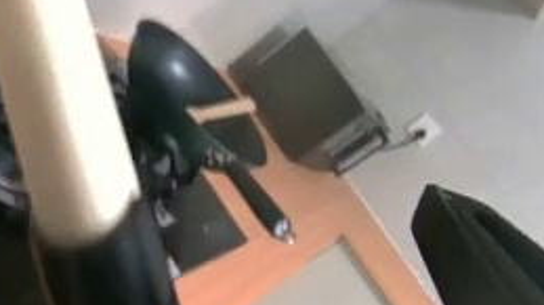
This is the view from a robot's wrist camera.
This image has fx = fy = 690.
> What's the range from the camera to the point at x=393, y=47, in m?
1.957 meters.
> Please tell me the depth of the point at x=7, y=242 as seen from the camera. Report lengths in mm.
673 millimeters.
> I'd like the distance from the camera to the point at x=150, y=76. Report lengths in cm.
86.4 centimeters.
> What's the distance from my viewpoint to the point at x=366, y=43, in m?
1.972 meters.
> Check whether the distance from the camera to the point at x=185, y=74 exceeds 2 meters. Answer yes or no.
No.
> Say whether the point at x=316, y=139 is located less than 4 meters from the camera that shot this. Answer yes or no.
Yes.
